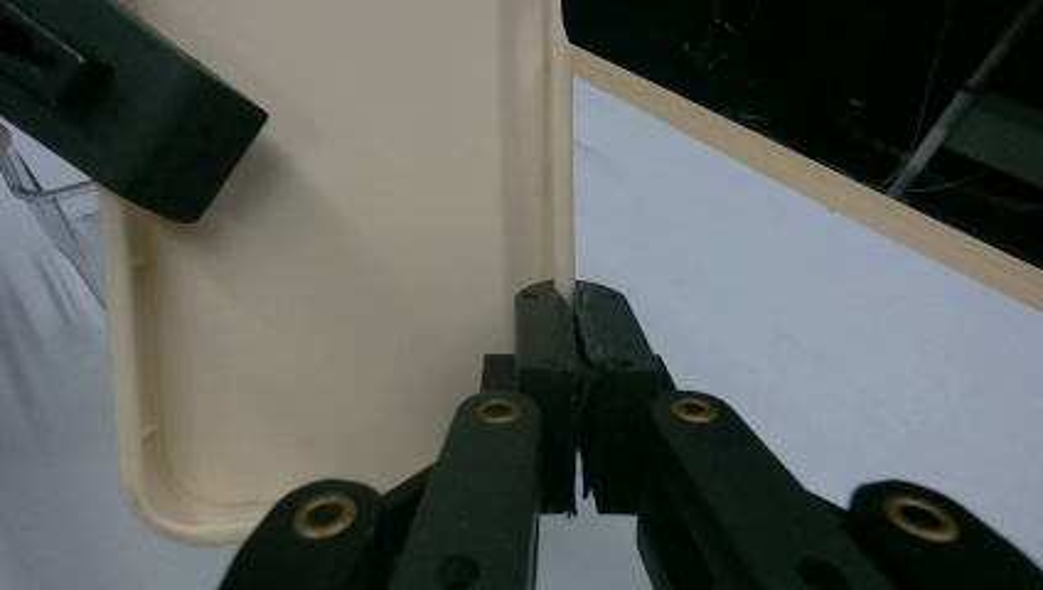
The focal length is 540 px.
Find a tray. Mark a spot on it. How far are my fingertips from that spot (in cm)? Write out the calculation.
Where the fingertips would meet: pixel (563, 325), depth ~ 11.2 cm
Tray: pixel (308, 313), depth ~ 10.3 cm
Forward = object depth - fingertip depth = 10.3 - 11.2 = -0.9 cm
Right of the fingertips ~ -5.0 cm
Down from the fingertips ~ -0.3 cm
Distance = sqrt(forward**2 + right**2 + down**2) = sqrt((-0.9)**2 + (-5.0)**2 + (-0.3)**2) = 5.1 cm
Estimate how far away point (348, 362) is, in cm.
10.7
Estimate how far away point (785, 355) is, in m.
0.255
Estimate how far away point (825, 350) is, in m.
0.259
